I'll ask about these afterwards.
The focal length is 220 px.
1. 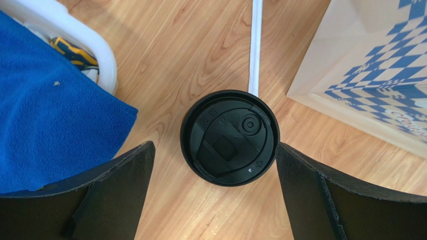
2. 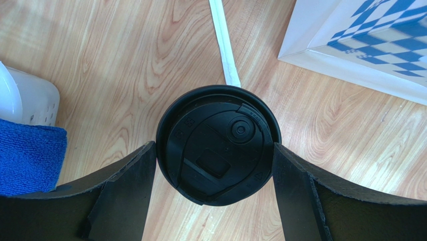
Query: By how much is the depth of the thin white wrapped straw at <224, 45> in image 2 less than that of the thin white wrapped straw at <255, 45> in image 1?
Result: 49 millimeters
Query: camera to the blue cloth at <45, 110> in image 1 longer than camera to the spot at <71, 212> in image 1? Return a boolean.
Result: true
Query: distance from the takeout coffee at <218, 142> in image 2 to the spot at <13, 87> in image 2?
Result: about 128 millimeters
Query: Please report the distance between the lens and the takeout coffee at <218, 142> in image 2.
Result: about 139 millimeters
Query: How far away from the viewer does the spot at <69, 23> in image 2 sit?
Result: about 215 millimeters
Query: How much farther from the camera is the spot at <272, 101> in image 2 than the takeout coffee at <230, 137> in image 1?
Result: 60 millimeters
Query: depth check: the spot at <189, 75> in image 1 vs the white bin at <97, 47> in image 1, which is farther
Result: the spot at <189, 75> in image 1
